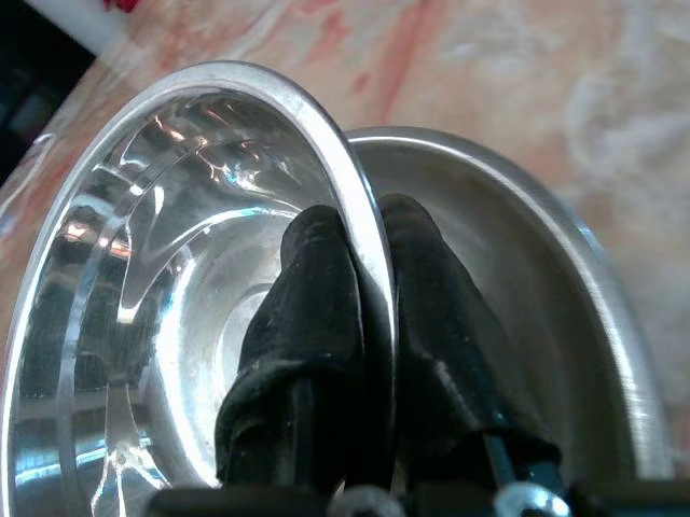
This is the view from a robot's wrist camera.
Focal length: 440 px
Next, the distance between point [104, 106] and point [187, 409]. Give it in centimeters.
54.5

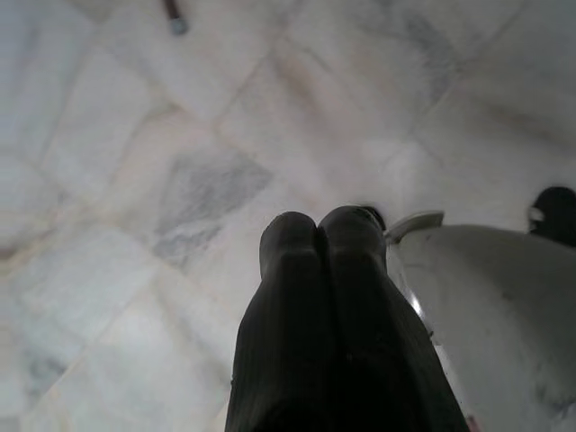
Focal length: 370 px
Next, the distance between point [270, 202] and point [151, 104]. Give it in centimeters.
26.9

